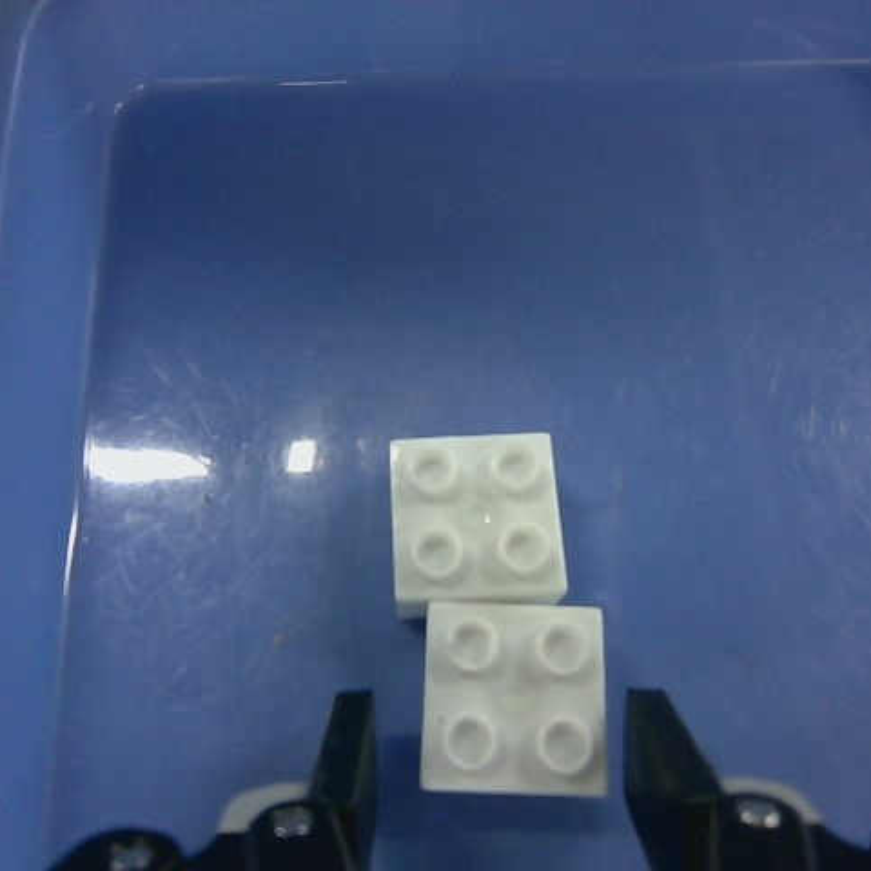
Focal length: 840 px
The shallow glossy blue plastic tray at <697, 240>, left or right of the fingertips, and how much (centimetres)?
5.3 cm to the right, roughly.
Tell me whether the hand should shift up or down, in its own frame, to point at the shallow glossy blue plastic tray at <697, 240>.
Move the gripper up.
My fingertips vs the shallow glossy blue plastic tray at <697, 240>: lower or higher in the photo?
In the photo, the fingertips appear lower than the shallow glossy blue plastic tray at <697, 240>.
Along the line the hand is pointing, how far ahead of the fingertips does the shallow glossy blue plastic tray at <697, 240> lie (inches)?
Around 2.4 in forward.
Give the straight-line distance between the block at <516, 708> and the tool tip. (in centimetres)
1.6 cm from the fingertips.
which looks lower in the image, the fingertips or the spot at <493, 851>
In the image, the spot at <493, 851> appears lower than the fingertips.
